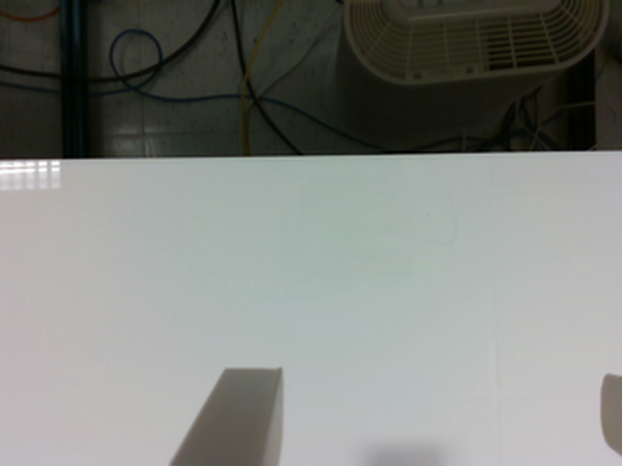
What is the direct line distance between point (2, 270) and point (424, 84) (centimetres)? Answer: 68.8 centimetres.
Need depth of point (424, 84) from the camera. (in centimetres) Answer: 92.1 centimetres.
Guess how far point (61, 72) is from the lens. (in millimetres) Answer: 1334 millimetres.
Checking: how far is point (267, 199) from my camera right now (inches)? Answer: 16.1 inches.
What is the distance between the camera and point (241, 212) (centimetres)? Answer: 40.9 centimetres.
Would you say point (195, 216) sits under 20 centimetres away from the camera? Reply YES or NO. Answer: NO.
